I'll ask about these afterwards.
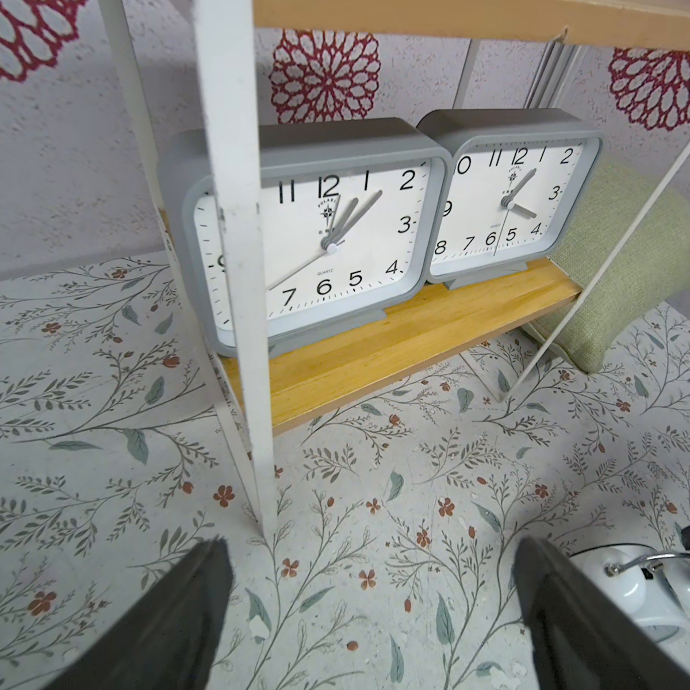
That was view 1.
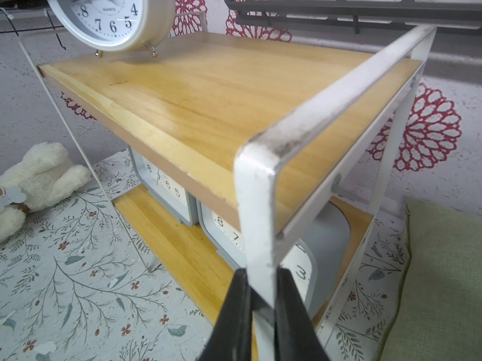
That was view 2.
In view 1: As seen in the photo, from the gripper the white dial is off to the right.
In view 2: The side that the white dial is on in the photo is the left.
